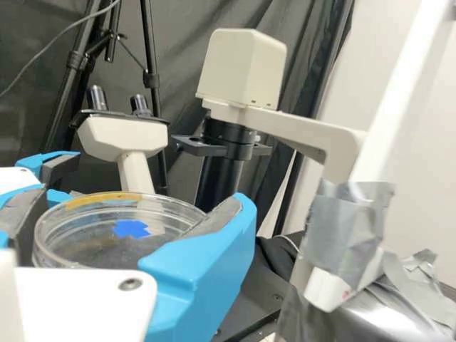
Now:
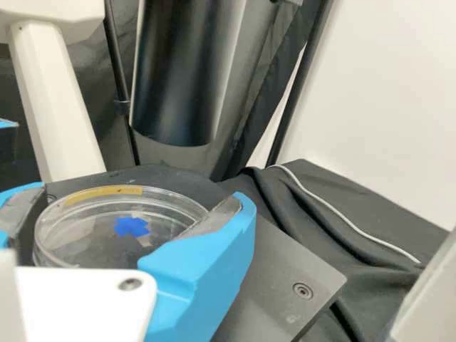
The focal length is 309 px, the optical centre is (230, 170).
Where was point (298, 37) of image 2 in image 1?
hidden
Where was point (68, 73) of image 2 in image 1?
[149, 178]
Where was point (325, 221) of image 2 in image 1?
hidden
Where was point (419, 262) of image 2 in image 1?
hidden
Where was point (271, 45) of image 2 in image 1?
[273, 140]
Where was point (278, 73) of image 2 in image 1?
[279, 161]
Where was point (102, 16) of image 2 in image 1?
[167, 144]
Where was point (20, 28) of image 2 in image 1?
[127, 155]
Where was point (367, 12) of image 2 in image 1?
[344, 117]
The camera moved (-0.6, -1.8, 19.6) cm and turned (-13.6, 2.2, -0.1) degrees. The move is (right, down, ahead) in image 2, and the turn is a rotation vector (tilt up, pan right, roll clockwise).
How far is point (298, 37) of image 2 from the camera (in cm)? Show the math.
In image 1: hidden, so can't triangulate
Depth by eye ≈ 89.9 cm
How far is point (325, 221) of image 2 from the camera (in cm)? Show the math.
In image 1: hidden, so can't triangulate
Depth by eye ≈ 66.0 cm
